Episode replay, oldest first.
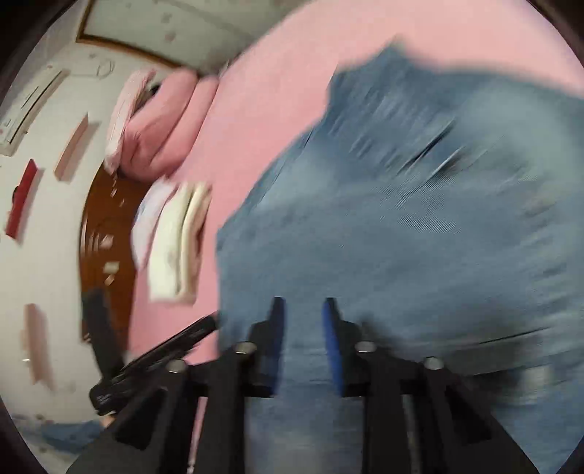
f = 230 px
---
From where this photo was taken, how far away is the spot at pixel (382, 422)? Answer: 45 millimeters.
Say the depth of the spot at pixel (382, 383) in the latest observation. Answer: 61 millimeters.
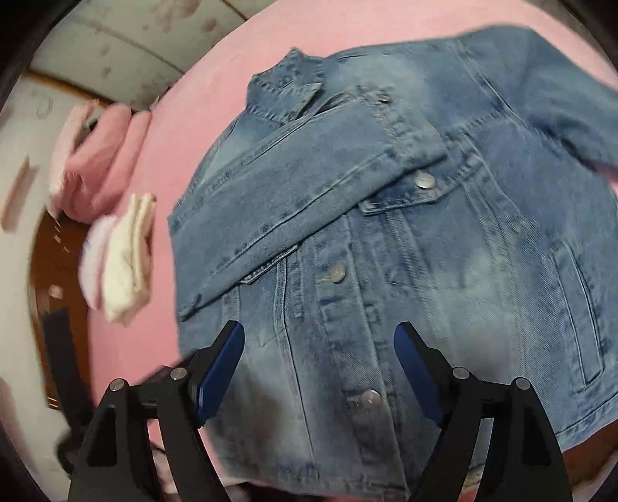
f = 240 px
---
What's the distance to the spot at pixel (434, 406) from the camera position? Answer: 66 millimeters.
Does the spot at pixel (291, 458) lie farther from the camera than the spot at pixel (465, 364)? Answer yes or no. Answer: Yes.
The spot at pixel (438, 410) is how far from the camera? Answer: 62 millimeters.
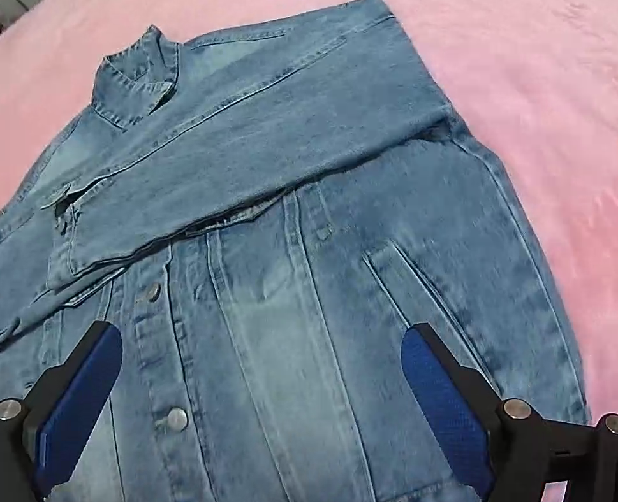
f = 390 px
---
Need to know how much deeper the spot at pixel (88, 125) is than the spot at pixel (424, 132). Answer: 154 millimeters.
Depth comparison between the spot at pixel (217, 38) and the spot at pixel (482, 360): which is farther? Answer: The spot at pixel (217, 38).
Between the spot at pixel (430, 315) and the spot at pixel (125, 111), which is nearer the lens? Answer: The spot at pixel (430, 315).
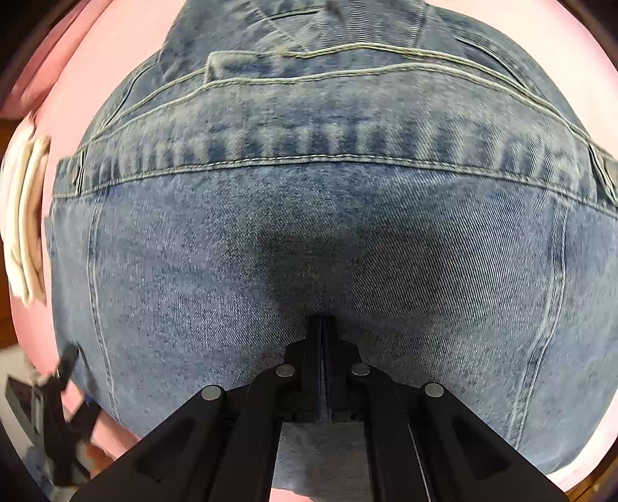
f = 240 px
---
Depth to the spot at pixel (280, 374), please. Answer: 76 millimeters.
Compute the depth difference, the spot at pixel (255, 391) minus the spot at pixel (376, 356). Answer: -53 millimeters.
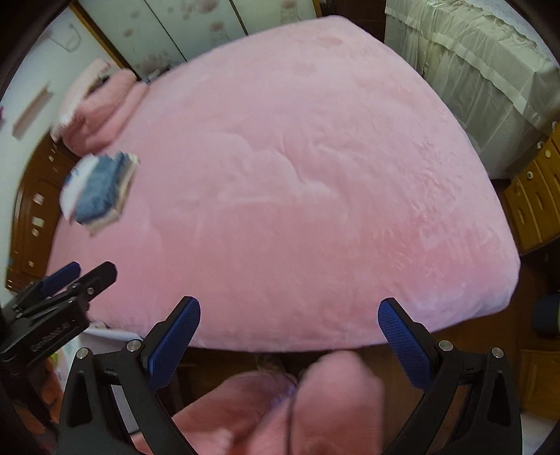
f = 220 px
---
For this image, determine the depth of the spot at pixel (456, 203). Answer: 414 millimeters.
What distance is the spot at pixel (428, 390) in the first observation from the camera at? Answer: 55 millimeters.
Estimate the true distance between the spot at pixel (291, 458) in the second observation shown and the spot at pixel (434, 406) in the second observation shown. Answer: 297 millimeters.
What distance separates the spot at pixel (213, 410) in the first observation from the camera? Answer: 51 millimeters.
